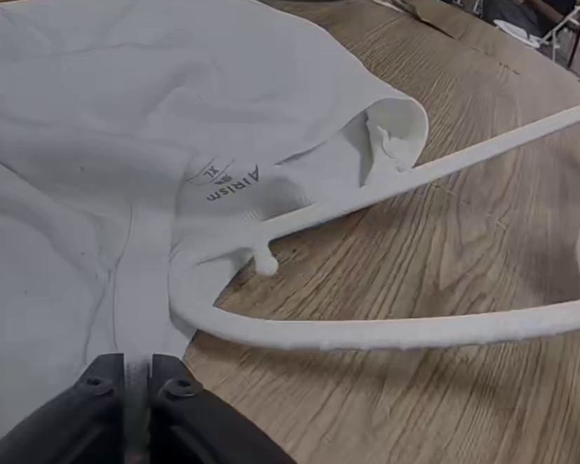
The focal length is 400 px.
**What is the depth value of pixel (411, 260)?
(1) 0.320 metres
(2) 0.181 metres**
2

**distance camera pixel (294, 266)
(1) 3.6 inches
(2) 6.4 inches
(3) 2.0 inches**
2

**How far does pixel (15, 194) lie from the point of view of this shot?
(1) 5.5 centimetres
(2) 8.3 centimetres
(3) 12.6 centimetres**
3

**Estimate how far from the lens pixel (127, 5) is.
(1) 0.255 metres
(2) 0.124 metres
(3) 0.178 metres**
1

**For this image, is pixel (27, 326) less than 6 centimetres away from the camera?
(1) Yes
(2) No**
2

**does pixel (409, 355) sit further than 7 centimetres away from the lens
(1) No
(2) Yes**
2

